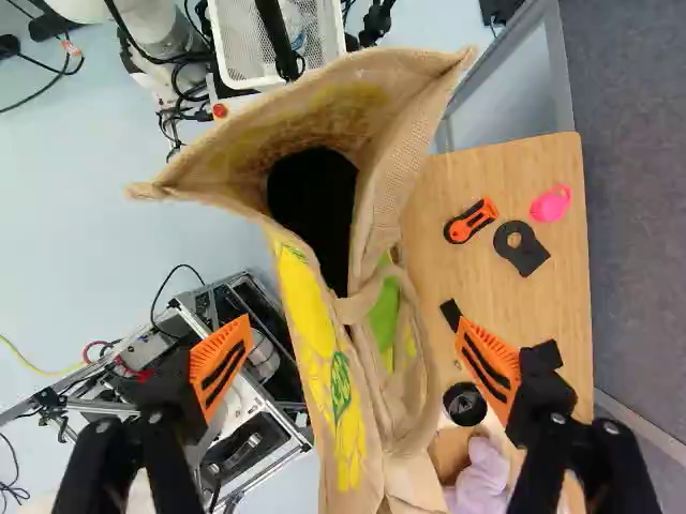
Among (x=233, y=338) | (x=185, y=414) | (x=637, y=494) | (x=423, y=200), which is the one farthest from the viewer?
(x=423, y=200)

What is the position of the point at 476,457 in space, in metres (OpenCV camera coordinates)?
(0.239, 0.374, 0.499)

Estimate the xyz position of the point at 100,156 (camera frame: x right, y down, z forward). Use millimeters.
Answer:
(-1090, -474, 1073)

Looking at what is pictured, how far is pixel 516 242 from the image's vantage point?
478 millimetres

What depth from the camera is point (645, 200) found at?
42.9 centimetres

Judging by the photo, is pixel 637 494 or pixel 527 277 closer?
pixel 637 494

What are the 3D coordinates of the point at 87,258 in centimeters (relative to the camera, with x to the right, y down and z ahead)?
(-120.6, -3.9, 113.4)

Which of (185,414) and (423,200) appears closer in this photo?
(185,414)

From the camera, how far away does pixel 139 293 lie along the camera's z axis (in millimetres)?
1167

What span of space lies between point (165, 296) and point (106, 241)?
1.142 ft

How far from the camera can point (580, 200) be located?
1.562 feet

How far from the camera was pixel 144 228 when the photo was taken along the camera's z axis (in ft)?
3.685

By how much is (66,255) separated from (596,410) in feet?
6.439

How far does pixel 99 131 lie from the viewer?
3.471 feet

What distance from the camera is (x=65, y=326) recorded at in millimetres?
1178

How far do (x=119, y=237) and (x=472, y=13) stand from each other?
1777mm

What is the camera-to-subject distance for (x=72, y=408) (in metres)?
0.541

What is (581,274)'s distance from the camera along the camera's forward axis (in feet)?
1.612

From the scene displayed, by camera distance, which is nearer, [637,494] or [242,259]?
[637,494]

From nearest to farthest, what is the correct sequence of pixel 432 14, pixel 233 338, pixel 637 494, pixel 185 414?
pixel 637 494, pixel 185 414, pixel 233 338, pixel 432 14

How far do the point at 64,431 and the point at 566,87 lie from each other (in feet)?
4.827

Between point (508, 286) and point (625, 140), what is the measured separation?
1.059 feet

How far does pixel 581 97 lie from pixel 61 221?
6.091 feet
